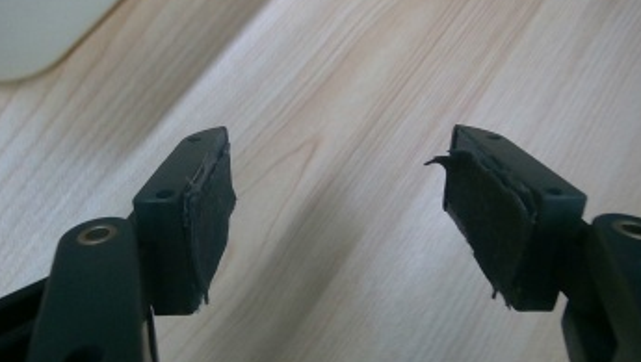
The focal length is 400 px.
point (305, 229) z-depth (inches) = 5.7
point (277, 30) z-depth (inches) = 6.2
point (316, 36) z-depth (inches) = 6.3
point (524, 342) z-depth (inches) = 5.8
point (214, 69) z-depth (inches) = 5.9
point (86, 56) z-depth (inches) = 5.7
